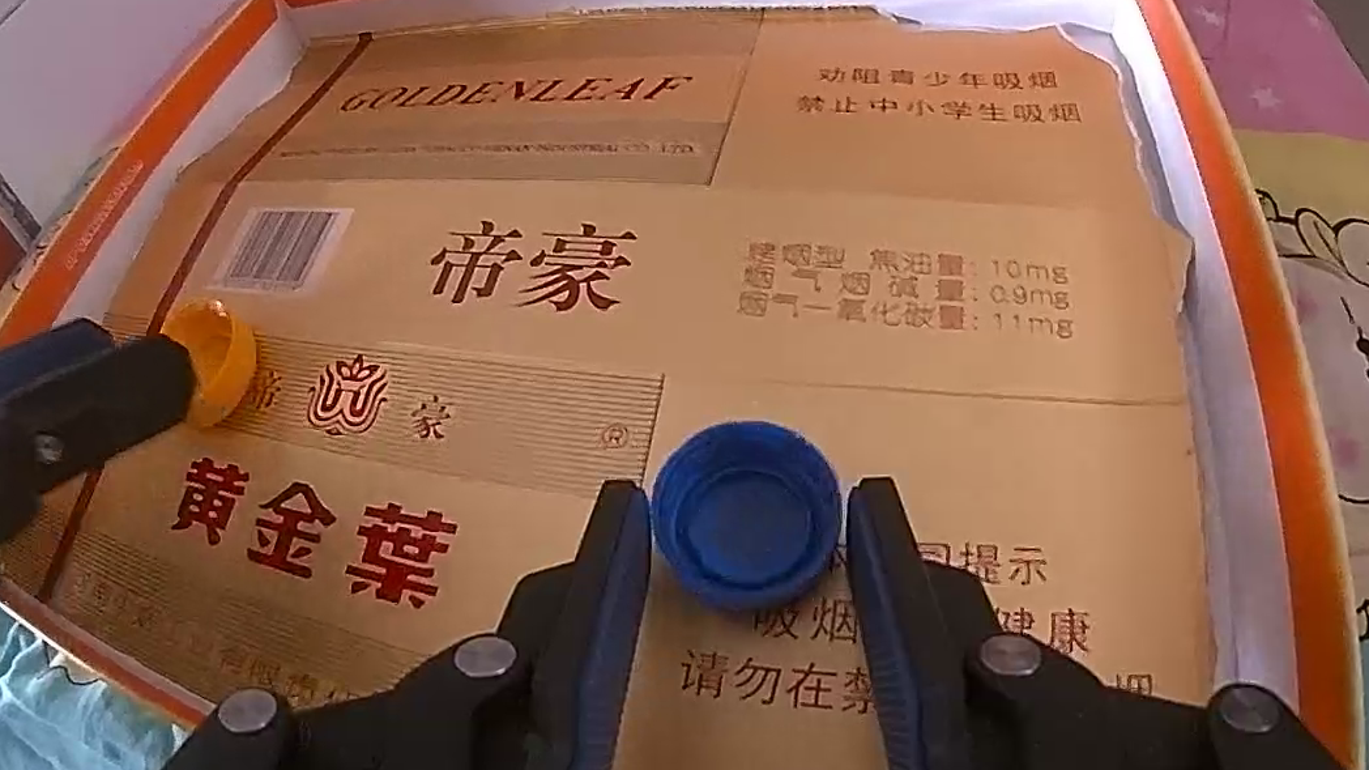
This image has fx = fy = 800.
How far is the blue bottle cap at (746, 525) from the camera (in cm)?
12.9
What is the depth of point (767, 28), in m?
0.23
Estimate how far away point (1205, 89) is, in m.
0.15
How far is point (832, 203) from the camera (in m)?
0.18
